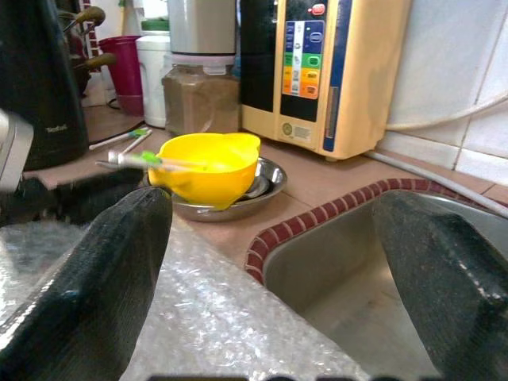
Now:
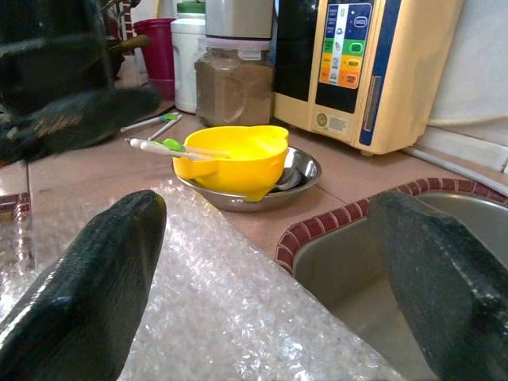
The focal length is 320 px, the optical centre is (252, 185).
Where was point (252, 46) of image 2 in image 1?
[217, 61]
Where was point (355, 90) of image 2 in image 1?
[316, 100]
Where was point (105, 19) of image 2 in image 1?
[69, 38]
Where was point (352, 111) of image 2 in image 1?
[314, 120]
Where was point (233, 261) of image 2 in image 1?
[202, 267]
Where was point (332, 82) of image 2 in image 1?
[294, 94]
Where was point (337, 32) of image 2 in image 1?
[295, 47]
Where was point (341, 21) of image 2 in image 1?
[298, 36]
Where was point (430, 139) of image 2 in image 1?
[389, 142]
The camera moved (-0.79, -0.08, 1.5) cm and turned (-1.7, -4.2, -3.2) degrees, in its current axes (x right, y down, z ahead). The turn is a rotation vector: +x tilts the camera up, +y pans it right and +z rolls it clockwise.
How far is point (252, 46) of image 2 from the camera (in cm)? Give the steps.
Match in image 1: (217, 61)
Lens distortion: small
Corrected for the turn = (217, 61) rotated by (1.7, 4.2, 3.2) degrees = (248, 49)
Shift in x = 248 - 252 = -4 px, too small to triangulate
Estimated depth: about 48.8 cm
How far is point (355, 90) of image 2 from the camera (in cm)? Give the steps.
Match in image 1: (316, 100)
Lens distortion: small
Corrected for the turn = (316, 100) rotated by (1.7, 4.2, 3.2) degrees = (347, 93)
Shift in x = 347 - 355 = -8 px, too small to triangulate
Estimated depth: about 41.4 cm
